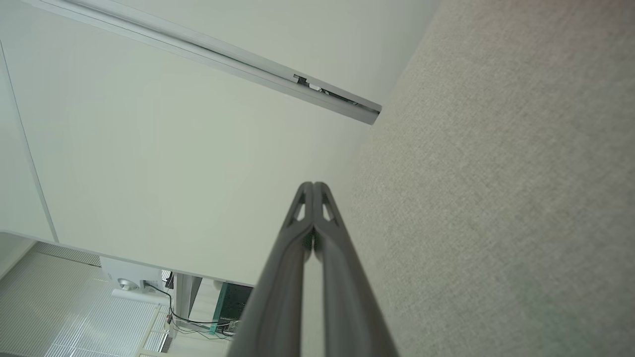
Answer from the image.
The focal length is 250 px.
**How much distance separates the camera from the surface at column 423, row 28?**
about 0.557 metres

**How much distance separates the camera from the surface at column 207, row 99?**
about 0.654 metres

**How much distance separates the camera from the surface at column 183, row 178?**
about 0.814 metres

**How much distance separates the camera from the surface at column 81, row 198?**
about 0.861 metres

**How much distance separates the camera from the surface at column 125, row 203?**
about 0.876 metres

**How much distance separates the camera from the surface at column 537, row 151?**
about 0.138 metres

